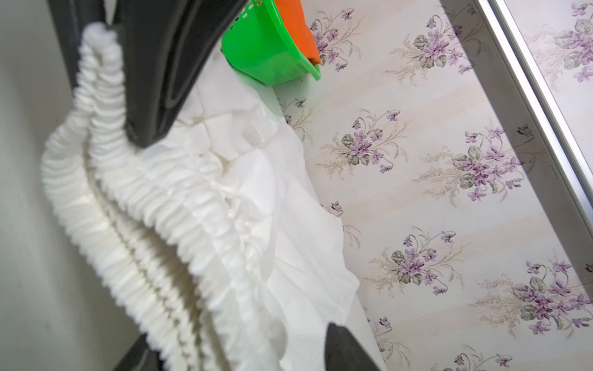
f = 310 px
Input: Straight-line distance, the point at (365, 96) to the point at (122, 101)?
A: 2831 millimeters B: 626 millimeters C: 1331 millimeters D: 6018 millimeters
Output: B
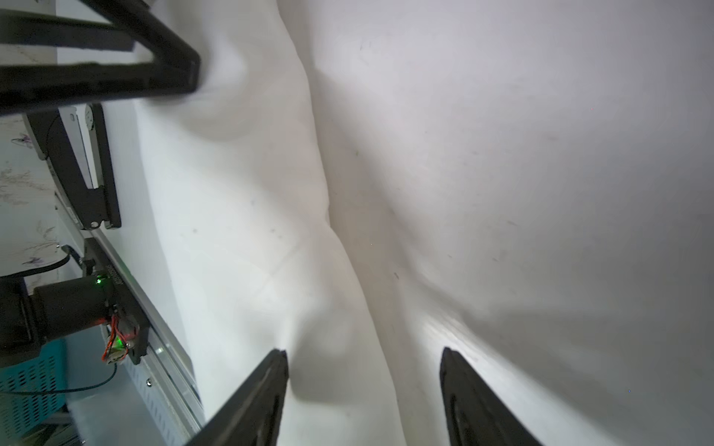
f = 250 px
Input: Straight-line distance, the point at (216, 211) to the point at (651, 338)?
A: 105 millimeters B: 162 millimeters
Output: B
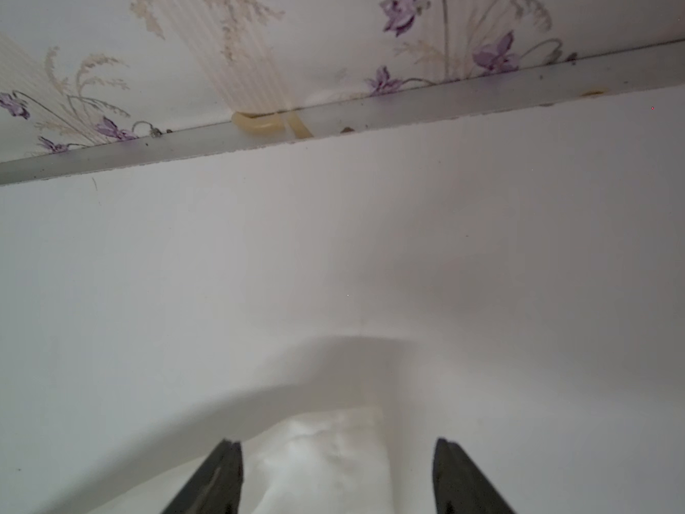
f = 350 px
Input: Straight-line distance, the point at (113, 214) to the point at (232, 298)?
A: 45 millimeters B: 65 millimeters C: 31 millimeters D: 93 millimeters
Output: D
